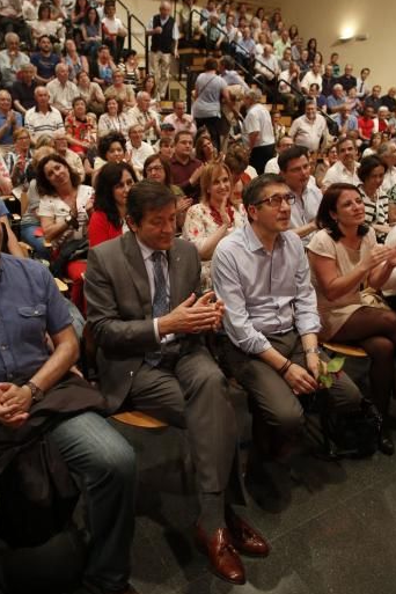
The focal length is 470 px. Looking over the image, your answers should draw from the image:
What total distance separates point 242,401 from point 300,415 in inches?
34.6

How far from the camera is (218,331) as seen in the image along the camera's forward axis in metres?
2.20

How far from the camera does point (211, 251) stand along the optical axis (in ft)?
8.74

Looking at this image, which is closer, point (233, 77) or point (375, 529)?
point (375, 529)

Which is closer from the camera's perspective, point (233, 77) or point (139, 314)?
point (139, 314)

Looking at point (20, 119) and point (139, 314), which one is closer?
point (139, 314)

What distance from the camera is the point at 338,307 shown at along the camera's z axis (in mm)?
2360

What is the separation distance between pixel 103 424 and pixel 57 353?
0.29 m

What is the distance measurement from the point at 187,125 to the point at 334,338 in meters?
4.69

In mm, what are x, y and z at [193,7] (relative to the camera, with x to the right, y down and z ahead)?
(-100, -7005, 11075)

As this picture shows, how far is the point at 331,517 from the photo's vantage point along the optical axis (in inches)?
75.3

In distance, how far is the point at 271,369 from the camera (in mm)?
1983

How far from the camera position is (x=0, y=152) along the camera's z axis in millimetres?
4872

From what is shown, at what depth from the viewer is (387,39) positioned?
11.3 metres

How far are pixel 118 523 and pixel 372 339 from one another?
1.46 metres

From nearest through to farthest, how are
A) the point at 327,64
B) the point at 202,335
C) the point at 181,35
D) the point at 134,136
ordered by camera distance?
the point at 202,335 → the point at 134,136 → the point at 181,35 → the point at 327,64

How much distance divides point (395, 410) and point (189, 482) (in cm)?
129

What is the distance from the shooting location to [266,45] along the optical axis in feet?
33.3

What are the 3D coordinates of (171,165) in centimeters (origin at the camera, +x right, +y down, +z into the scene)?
(-26, -130, 453)

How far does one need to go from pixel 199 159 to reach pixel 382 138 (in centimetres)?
465

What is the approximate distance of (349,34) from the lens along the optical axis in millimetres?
12122

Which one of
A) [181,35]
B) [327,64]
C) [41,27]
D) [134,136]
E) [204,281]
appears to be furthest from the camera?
[327,64]

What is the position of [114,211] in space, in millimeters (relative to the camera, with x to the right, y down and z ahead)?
(-491, -501, 2697)
